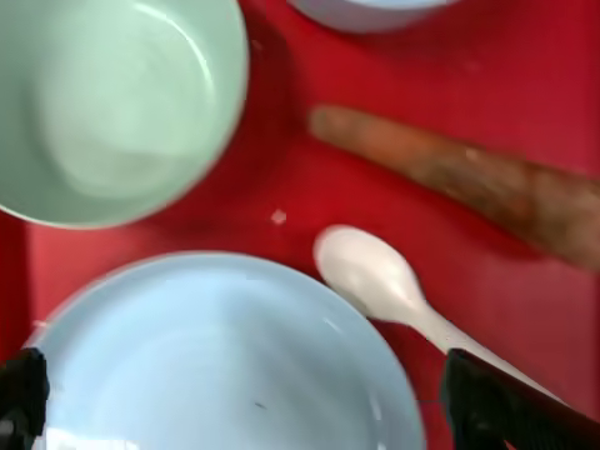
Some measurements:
Q1. What distance along the pointing axis separates the jaws from the carrot?
A1. 7.5 cm.

Q2. The white spoon is on the left or the right of the end effector?
A2. Right.

Q3. Would moving the gripper 4 cm in its pointing direction leave it still before the white spoon?
A3. Yes.

Q4. The carrot is on the left or the right of the end effector?
A4. Right.

